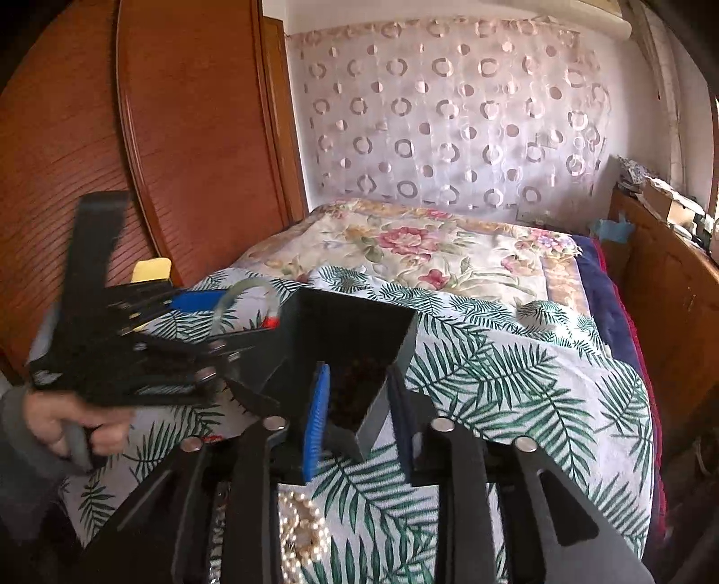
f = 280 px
depth to the palm-leaf cloth at (517, 382): 223 mm
